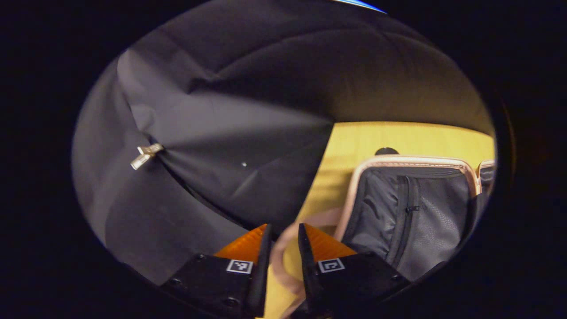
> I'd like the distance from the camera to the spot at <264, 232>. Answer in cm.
11.2 centimeters.
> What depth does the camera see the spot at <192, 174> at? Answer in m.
0.291 meters.
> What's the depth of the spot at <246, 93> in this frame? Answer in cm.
27.0 centimeters.
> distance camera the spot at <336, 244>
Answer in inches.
3.4 inches.
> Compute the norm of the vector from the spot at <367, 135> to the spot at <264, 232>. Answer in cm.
29.6 centimeters.
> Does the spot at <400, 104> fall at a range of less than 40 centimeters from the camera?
Yes.
